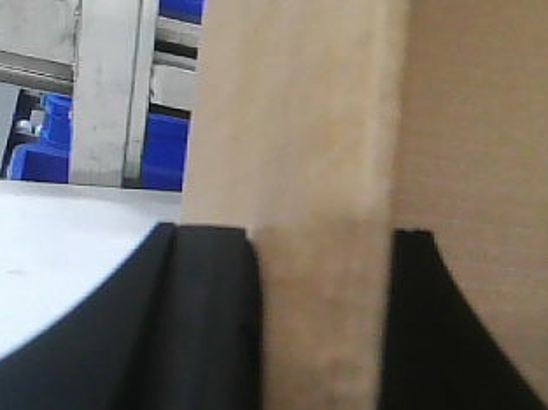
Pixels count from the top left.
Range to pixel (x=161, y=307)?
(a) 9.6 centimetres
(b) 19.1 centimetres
(a)
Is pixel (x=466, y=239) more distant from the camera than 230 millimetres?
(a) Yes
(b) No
(a)
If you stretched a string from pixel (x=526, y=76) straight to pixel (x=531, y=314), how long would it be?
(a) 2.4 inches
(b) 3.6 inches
(b)
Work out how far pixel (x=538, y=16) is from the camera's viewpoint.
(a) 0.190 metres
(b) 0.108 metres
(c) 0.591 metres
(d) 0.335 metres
(d)
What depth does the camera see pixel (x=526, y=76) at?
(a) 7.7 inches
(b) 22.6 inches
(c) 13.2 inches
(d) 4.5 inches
(c)
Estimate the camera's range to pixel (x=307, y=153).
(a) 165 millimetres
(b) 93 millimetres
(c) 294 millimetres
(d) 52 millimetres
(b)
